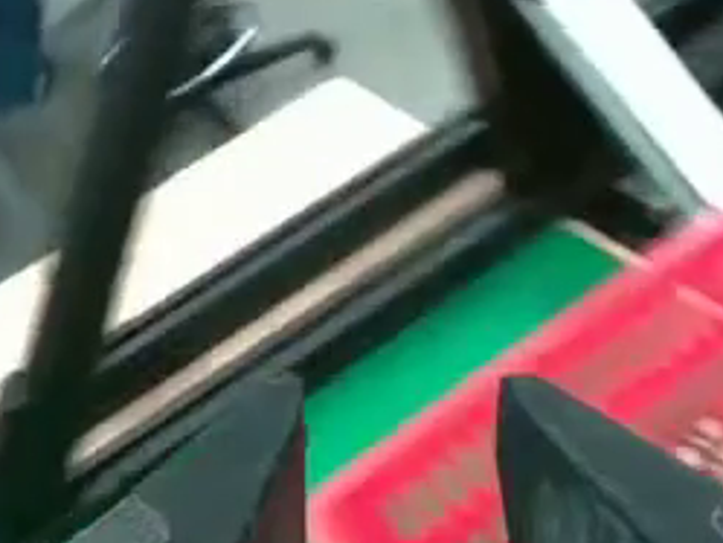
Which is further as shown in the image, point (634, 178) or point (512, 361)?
point (634, 178)

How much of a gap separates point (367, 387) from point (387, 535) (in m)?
0.101

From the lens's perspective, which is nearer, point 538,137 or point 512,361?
point 512,361

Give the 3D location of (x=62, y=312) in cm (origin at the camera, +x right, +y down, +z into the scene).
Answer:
(-8.7, 1.2, 26.8)

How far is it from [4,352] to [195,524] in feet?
1.234

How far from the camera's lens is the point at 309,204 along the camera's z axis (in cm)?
41.0

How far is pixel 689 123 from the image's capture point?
27.7 cm

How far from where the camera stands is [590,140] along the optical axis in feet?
1.059

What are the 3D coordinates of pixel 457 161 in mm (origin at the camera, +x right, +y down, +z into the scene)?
(36, -42, 364)

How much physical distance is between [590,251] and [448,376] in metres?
0.067

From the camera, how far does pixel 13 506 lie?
0.287m

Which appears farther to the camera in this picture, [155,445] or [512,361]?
[155,445]

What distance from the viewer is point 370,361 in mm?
323

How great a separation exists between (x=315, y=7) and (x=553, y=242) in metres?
2.091

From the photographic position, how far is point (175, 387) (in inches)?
12.80

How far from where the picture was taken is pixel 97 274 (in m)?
0.265

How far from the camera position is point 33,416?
0.902 feet

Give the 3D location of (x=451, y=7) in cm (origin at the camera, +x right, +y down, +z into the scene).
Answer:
(2.7, -8.2, 29.3)

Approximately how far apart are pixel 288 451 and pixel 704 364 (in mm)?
194

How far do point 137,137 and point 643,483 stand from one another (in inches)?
7.94

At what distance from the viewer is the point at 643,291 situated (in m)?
0.235
